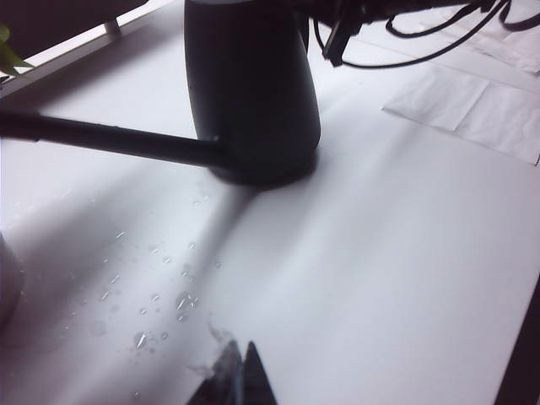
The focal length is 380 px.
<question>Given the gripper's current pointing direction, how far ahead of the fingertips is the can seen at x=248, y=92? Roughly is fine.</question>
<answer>Roughly 12 inches.</answer>
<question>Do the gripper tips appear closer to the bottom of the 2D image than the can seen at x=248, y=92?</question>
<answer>Yes.</answer>
